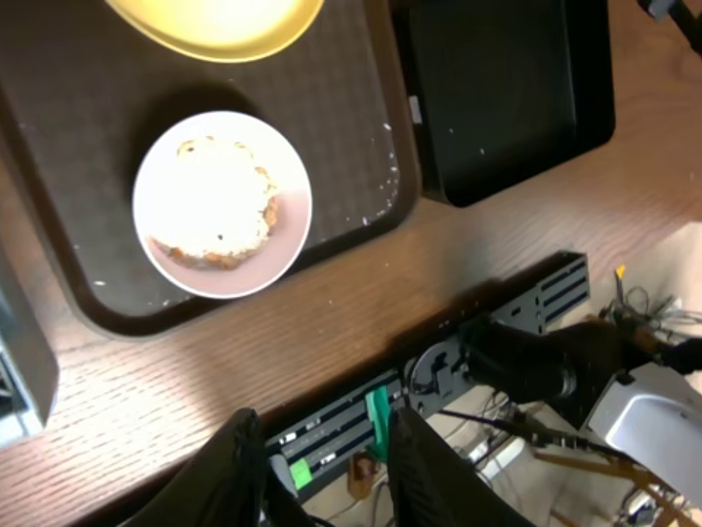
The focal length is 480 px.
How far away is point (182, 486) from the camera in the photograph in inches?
2.43

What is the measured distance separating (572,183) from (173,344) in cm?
48.8

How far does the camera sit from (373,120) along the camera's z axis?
40.9 centimetres

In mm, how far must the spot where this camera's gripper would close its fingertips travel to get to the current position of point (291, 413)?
326

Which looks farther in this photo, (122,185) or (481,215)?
(481,215)

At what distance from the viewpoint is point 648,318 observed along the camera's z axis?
2456mm

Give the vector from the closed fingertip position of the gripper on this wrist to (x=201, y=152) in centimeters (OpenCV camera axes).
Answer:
(-9.5, -10.9, 22.3)

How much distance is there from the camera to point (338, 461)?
1.383 ft

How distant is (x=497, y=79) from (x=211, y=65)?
294 millimetres

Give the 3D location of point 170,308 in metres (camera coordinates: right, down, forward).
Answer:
(-0.130, 0.032, 0.333)

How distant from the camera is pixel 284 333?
391mm

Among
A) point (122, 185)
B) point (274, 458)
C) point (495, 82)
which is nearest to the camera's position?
point (122, 185)

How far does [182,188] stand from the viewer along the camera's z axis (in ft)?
1.03

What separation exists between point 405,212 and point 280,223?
12.9cm

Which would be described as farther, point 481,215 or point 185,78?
point 481,215

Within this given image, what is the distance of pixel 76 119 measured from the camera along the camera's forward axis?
0.931 ft

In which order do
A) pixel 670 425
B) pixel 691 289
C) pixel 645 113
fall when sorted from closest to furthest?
pixel 670 425, pixel 645 113, pixel 691 289

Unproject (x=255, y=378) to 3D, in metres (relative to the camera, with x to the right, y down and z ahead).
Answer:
(-0.078, 0.093, 0.381)

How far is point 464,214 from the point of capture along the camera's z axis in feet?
1.60

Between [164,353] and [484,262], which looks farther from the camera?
[484,262]

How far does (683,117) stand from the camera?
712 mm

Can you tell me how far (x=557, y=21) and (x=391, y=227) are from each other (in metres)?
0.31

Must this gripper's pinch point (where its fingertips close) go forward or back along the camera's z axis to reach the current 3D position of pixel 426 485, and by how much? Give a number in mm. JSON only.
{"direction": "back", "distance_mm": 28}

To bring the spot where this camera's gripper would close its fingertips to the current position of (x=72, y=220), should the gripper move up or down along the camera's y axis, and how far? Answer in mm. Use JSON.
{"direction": "up", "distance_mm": 61}

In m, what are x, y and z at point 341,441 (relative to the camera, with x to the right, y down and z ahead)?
(-0.009, 0.157, 0.419)

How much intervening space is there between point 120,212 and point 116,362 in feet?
0.34

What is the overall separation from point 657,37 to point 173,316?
69.6 cm
